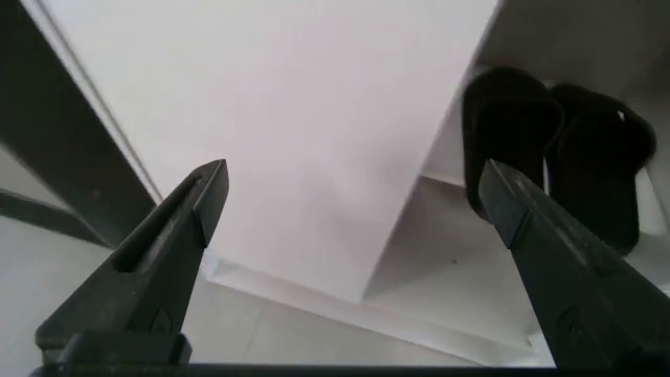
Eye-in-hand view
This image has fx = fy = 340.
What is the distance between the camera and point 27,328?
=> approx. 56.9 cm
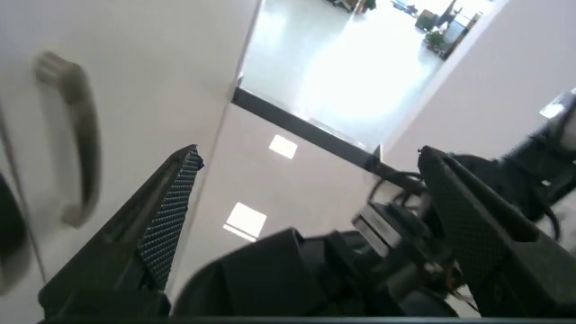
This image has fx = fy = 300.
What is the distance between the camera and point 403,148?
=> approx. 126.2 cm
